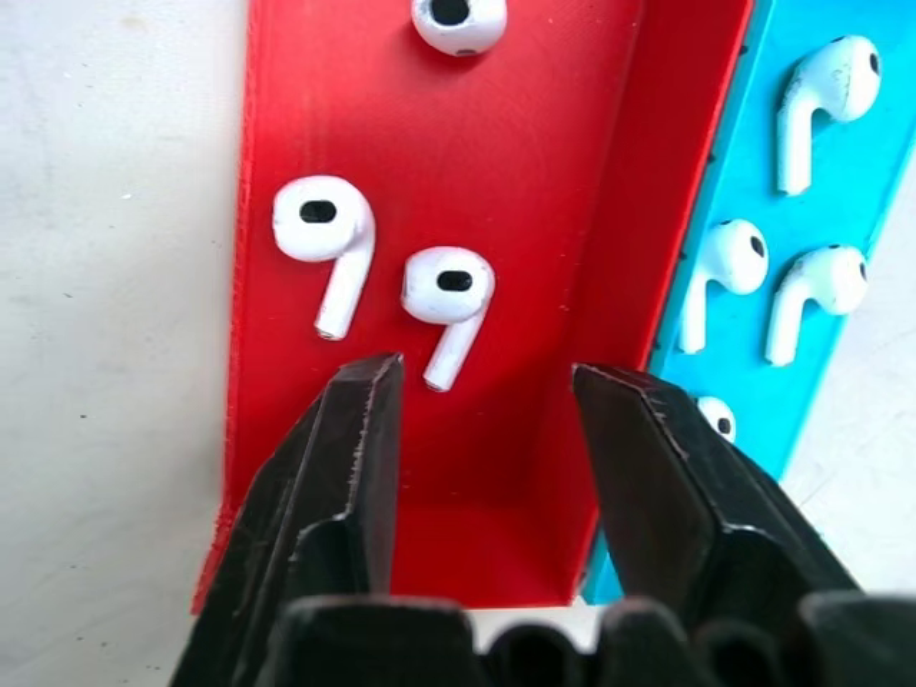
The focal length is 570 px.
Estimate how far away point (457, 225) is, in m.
0.112
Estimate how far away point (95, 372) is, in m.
0.111
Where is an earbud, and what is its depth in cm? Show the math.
Position in the image: (445, 302)
Endpoints: (438, 391), (452, 247)
Size in the image = √((452 - 438)² + (391 - 247)²) = 145 px
Real size ≈ 3.0 cm
Distance = focal length × real size / size in the image = 570 × 3.0 / 145 = 11.8 cm
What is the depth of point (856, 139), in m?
0.123
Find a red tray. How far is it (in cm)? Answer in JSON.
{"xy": [288, 86], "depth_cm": 9.9}
